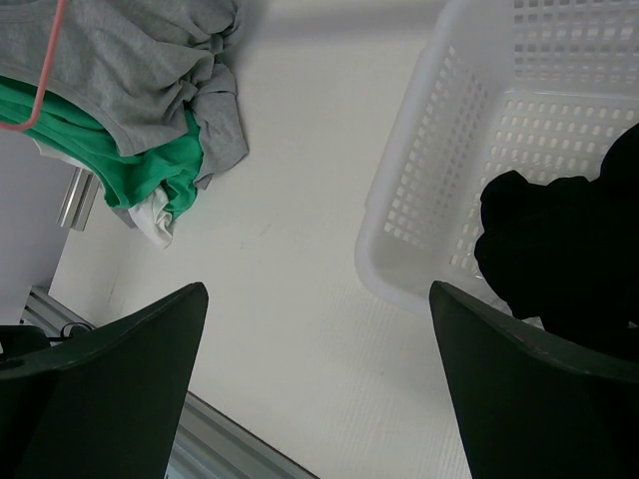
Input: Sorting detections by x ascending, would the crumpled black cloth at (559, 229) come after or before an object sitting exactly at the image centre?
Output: After.
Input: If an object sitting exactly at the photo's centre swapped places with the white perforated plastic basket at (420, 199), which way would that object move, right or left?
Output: Right.
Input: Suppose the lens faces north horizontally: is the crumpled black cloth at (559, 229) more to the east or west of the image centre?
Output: East.
